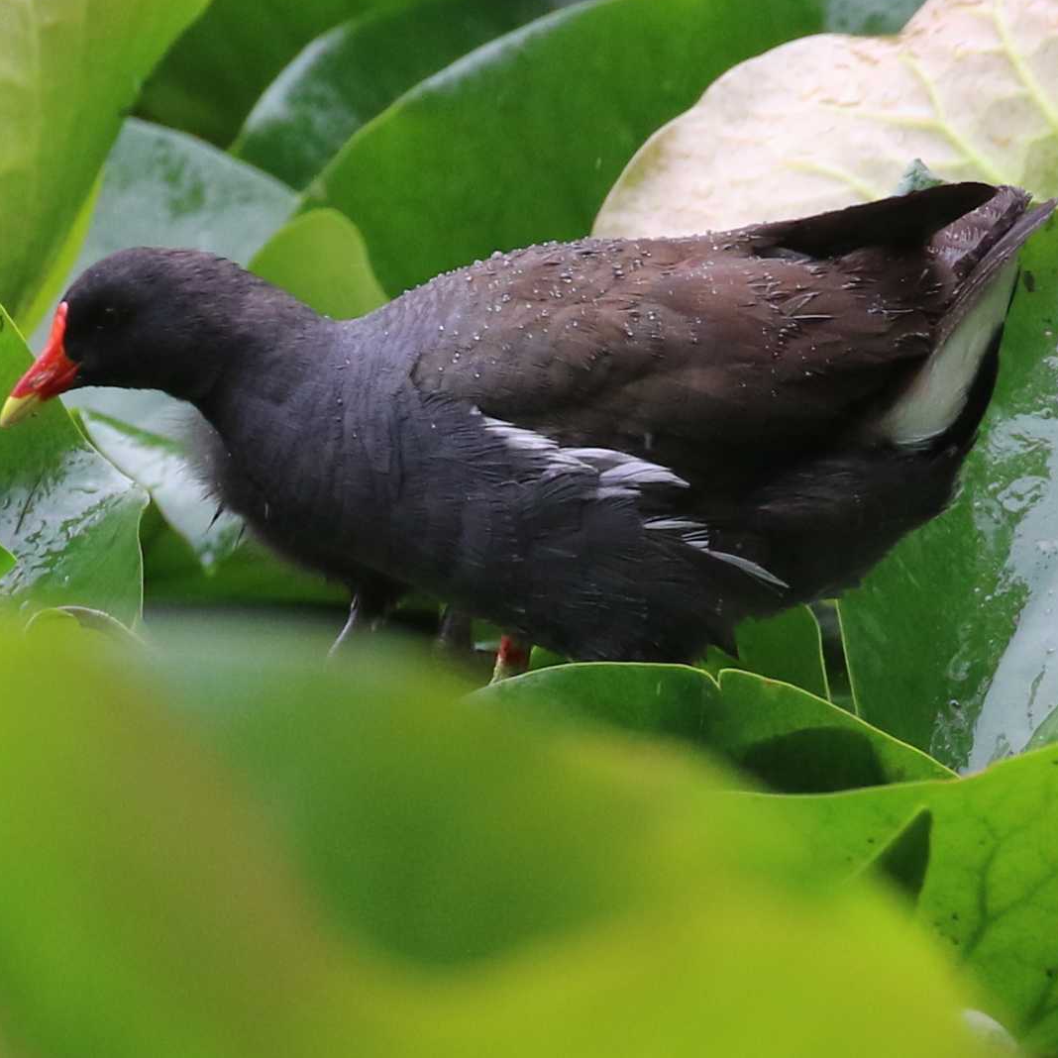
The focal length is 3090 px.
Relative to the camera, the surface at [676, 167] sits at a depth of 97.1 centimetres.
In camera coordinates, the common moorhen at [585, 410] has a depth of 97.5 centimetres.
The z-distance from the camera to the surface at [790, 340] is 96.3 centimetres.
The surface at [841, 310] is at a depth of 96.5 centimetres.
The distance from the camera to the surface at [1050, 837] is 69.9 centimetres.
